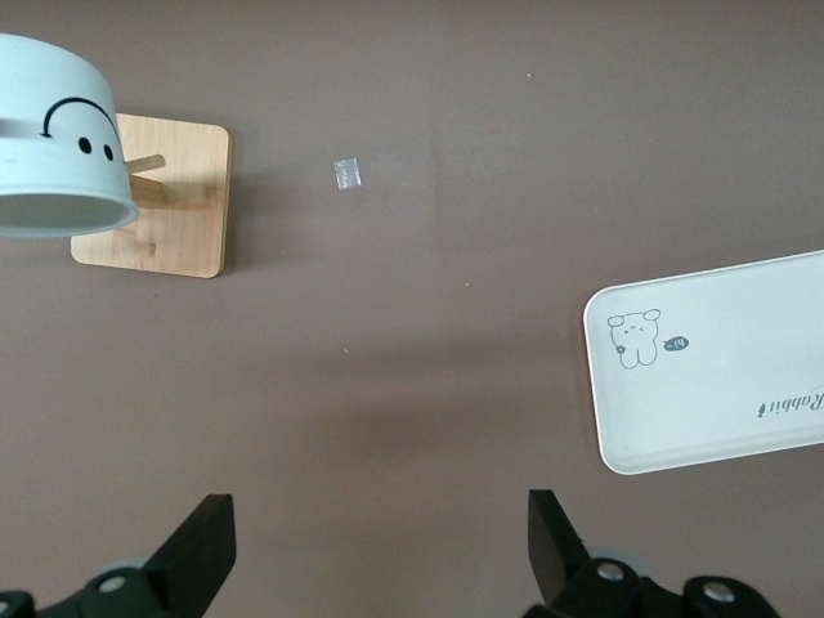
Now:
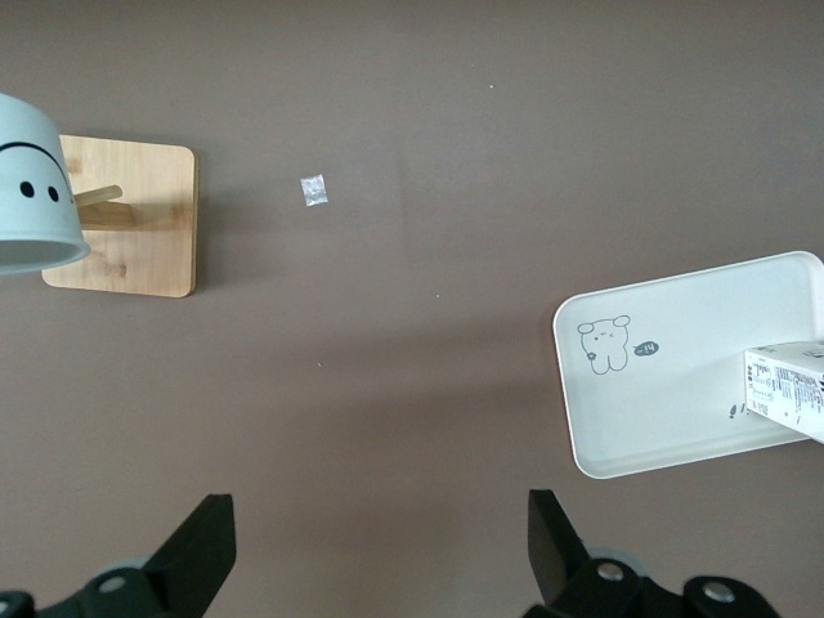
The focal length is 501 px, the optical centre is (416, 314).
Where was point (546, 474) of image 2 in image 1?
[568, 471]
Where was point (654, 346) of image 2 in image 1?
[684, 342]
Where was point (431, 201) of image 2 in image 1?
[465, 188]
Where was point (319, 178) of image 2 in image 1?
[353, 161]
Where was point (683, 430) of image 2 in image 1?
[711, 428]
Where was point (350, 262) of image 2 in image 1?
[381, 247]
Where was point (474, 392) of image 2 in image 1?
[501, 382]
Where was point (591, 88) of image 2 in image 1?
[629, 79]
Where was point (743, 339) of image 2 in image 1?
[775, 337]
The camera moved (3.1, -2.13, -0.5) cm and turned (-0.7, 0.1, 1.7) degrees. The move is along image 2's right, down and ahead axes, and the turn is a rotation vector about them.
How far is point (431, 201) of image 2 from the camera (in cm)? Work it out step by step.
Same point in image 1: (465, 188)
Lens distortion: small
Without the rotation = (465, 188) rotated by (0.7, -0.1, -1.7) degrees = (460, 180)
Disparity in x = 460 - 431 = 29 px
Pixels from centre = 460 - 416 = 44 px
Depth = (focal length * move right - pixels from centre * move ahead) / disparity = (501 * 3.1 - 44 * (-0.5)) / 29 = (1553.1 - (-22)) / 29 = 1575.1 / 29 = 54.3 cm
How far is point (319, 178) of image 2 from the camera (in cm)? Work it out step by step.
Same point in image 1: (353, 161)
Lens distortion: small
Without the rotation = (353, 161) rotated by (0.7, -0.1, -1.7) degrees = (347, 156)
Disparity in x = 347 - 319 = 28 px
Pixels from centre = 347 - 416 = -69 px
Depth = (focal length * move right - pixels from centre * move ahead) / disparity = (501 * 3.1 - (-69) * (-0.5)) / 28 = (1553.1 - 34.5) / 28 = 1518.6 / 28 = 54.2 cm
